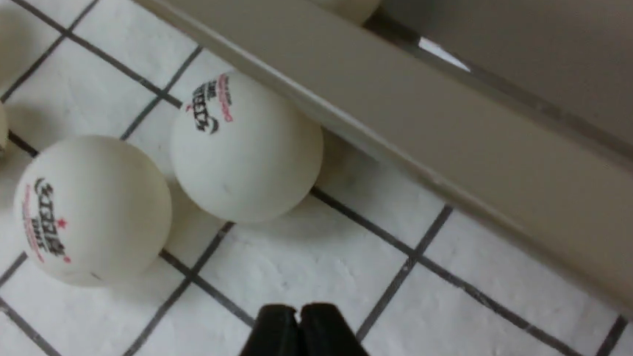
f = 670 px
[request] How far off is the point at (370, 313) from whoever took this picture? Give it in inches.
[reply] 6.8in.
[request] How far off is the point at (578, 198) from whoever took this picture? Give it in inches.
[reply] 3.2in.
[request] How far off is the point at (325, 209) from whoever took this picture? Give it in inches.
[reply] 7.3in.
[request] How far off is the point at (416, 170) from whoever took this picture? Give it in inches.
[reply] 3.5in.
[request] How far off is the point at (287, 122) from whoever took this picture? Give it in inches.
[reply] 6.7in.
[request] How far off is the point at (410, 100) from whoever took this picture? Give it in inches.
[reply] 3.6in.
[request] Estimate the camera's range to the point at (329, 142). Give it in inches.
[reply] 7.7in.
